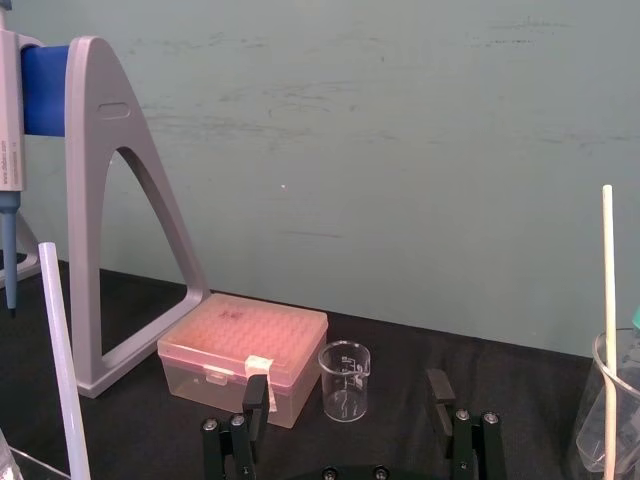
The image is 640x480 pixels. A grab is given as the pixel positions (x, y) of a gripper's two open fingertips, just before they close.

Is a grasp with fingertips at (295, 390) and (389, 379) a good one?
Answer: No

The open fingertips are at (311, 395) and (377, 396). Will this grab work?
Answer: Yes

